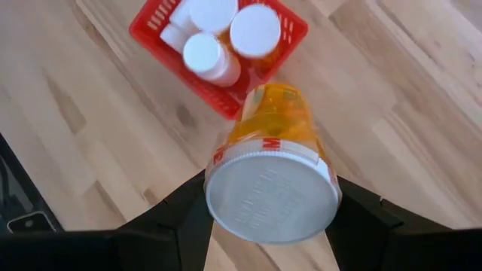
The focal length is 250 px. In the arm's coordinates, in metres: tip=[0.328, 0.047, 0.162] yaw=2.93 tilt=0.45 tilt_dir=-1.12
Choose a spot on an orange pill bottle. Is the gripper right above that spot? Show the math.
Orange pill bottle: pixel (279, 120)
Spot straight below the gripper: (268, 177)
Offset right in the image ~ 0.007 m
Offset up in the image ~ 0.025 m
Image right, in the arm's axes = (cos(yaw), sin(yaw)) = (cos(2.93), sin(2.93)) = (-0.978, 0.210)
Image up, in the arm's axes = (-sin(yaw), cos(yaw)) = (-0.210, -0.978)
Move = offset right * image right + offset up * image up = 0.007 * (-0.978, 0.210) + 0.025 * (-0.210, -0.978) = (-0.012, -0.023) m
Target = tip + move = (0.328, 0.047) + (-0.012, -0.023) = (0.316, 0.024) m
Distance to move = sqrt((-0.012)**2 + (-0.023)**2) = 0.026 m
Lined up (within 0.02 m)? 0.026 >= 0.02, so no
